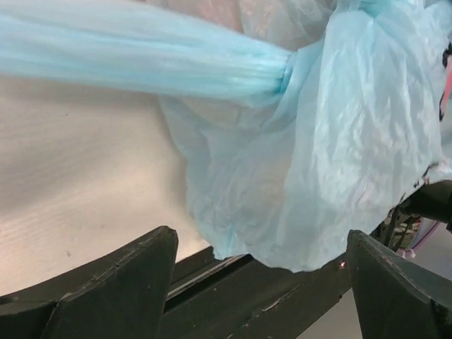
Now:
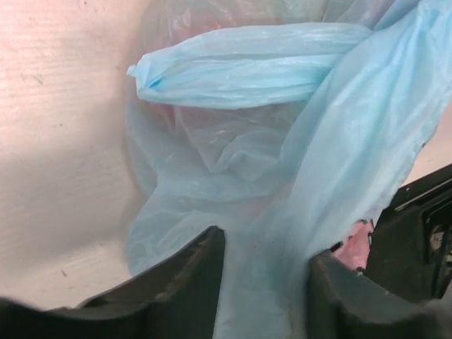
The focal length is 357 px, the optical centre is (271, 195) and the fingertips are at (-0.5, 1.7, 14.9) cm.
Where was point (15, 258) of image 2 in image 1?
[25, 240]
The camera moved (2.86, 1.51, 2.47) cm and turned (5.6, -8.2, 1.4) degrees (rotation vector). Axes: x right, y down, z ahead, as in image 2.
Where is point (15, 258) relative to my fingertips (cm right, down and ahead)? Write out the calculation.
Match in image 1: (25, 240)
Lens distortion: small
Corrected for the turn = (25, 240) rotated by (-5.6, 8.2, -1.4) degrees = (92, 276)
Disparity in x = 92 - 15 = 77 px
Pixels from centre = 92 - 271 = -179 px
Depth = (focal length * move right - pixels from centre * move ahead) / disparity = (357 * 2.86 - (-179) * 2.47) / 77 = (1021.02 - (-442.13)) / 77 = 1463.15 / 77 = 19.0 cm
Right of the camera ≈ -13.9 cm
Down from the camera ≈ 3.4 cm
Offset = (right, down, depth) - fingertips = (-13.9, 3.4, 19.0) - (-0.5, 1.7, 14.9) = (-13.4, 1.7, 4.1) cm
Would closing now pinch that exact spot? no
